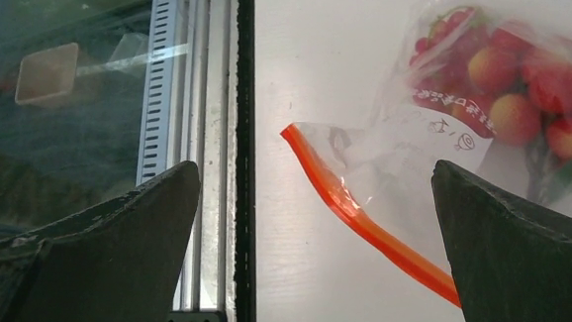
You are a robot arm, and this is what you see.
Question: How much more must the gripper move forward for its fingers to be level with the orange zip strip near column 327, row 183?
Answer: Approximately 41 mm.

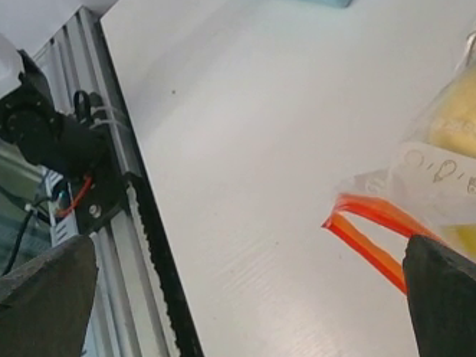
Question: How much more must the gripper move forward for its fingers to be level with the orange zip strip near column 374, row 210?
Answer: Approximately 63 mm.

